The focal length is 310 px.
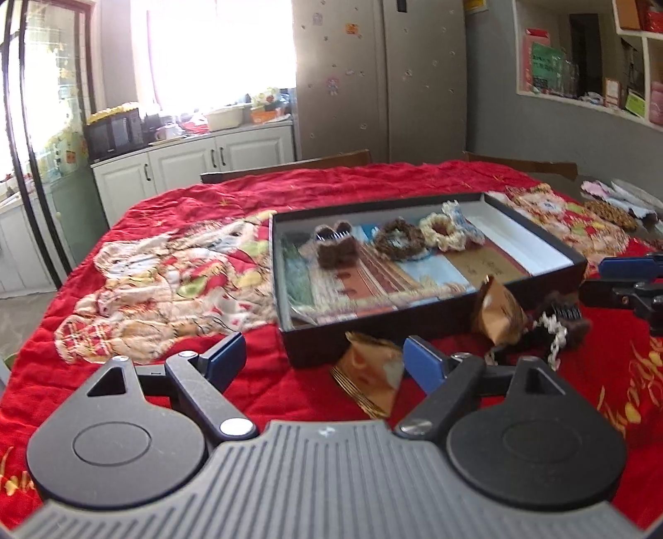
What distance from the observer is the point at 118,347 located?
0.23 meters

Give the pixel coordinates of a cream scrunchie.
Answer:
(441, 230)

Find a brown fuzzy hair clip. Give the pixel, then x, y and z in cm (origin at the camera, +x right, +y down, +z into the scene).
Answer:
(335,246), at (0.7, -1.7, 31.2)

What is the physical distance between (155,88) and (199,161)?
843mm

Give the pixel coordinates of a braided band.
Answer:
(557, 321)

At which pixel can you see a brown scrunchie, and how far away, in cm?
[400,238], 35.1 cm

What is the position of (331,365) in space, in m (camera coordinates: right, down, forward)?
(0.002, 0.076, 0.222)

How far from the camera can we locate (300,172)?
0.63m

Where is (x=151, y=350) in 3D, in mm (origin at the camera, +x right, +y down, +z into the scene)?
(-159, 78, 236)

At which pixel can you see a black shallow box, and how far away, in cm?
(435, 321), 22.1 cm

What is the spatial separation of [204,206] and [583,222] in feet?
2.25

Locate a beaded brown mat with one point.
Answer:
(613, 213)

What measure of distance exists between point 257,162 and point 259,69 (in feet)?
2.51

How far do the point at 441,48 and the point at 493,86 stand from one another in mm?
323

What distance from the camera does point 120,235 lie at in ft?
1.47

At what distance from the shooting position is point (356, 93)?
1291 mm

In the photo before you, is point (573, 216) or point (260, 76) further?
point (260, 76)

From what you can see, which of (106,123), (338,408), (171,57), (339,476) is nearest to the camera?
(339,476)

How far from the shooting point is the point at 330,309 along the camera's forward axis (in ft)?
0.88

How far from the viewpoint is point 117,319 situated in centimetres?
26.9

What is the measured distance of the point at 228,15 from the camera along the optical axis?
1.57m

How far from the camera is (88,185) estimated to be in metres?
1.61

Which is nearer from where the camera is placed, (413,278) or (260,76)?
(413,278)
